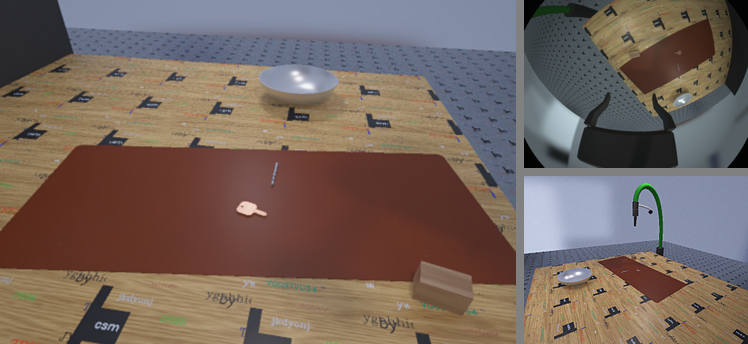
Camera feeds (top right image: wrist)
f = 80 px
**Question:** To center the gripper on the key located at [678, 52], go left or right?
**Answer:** right

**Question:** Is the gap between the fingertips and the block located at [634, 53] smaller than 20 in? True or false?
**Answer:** True.

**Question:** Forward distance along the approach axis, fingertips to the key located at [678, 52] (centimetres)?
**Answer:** 29.4

